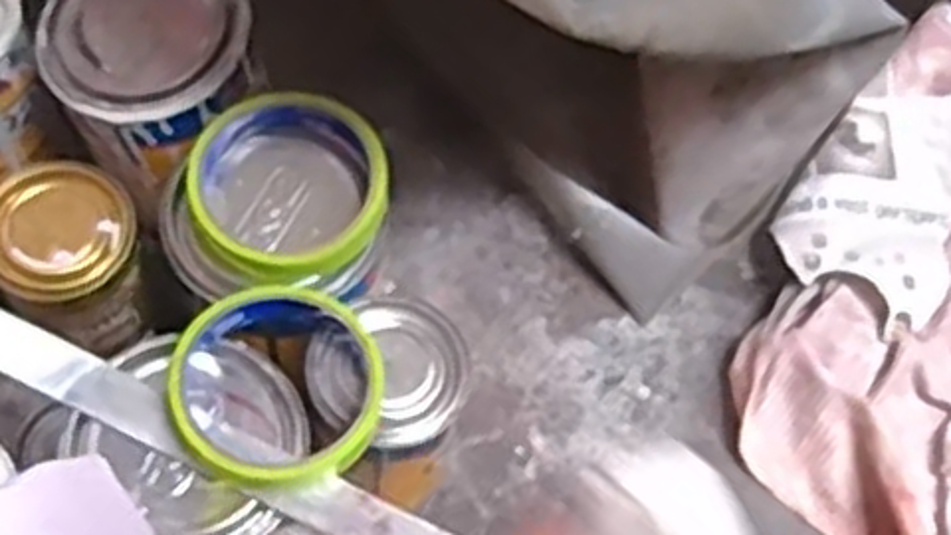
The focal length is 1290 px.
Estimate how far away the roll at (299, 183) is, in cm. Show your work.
Edges: (181, 189), (390, 189)
Real size ≈ 9.7 cm
Size in the image = 390 - 181 = 209 px
Distance from the camera = focal length * real size / size in the image = 1290 * 9.7 / 209 = 59.9 cm
